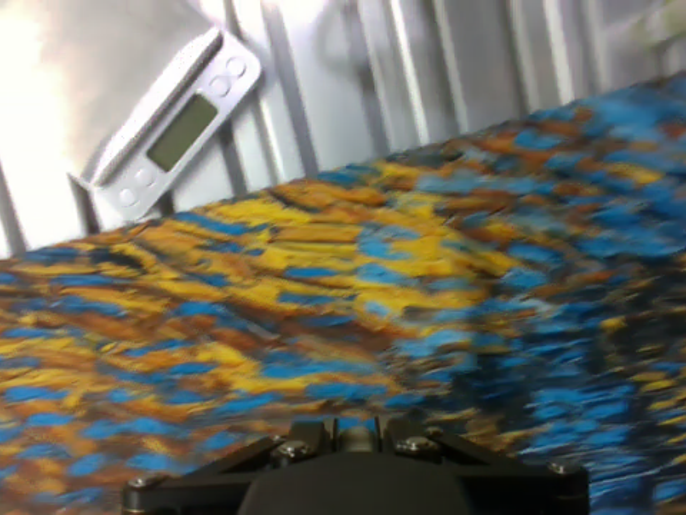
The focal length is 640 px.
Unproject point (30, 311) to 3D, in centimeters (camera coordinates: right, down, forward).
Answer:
(-16.4, 2.8, 34.8)

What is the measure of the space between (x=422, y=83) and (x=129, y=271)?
18.4 cm

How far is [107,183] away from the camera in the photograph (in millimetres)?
329

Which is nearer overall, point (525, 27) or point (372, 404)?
point (525, 27)

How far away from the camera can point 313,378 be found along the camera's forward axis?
359 millimetres

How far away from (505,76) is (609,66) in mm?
56

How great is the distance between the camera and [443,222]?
0.348 m

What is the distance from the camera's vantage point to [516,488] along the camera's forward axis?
0.115m

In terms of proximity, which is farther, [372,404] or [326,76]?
[372,404]

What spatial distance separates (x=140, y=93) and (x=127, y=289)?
0.335ft

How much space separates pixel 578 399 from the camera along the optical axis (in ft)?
1.198

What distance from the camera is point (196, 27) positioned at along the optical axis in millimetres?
317

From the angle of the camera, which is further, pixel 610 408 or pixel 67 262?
pixel 610 408

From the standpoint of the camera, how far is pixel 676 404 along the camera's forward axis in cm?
36.8

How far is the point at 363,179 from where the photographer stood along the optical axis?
13.53 inches

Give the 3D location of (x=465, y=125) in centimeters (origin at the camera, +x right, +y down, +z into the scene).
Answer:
(6.5, -7.1, 34.3)

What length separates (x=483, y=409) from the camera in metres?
0.364

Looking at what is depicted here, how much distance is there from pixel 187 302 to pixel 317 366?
0.079 m

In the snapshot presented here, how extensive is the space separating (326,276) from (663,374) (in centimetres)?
20.1

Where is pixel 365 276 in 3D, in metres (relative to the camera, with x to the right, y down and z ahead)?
(0.012, 0.011, 0.352)

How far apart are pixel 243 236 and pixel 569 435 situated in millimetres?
216
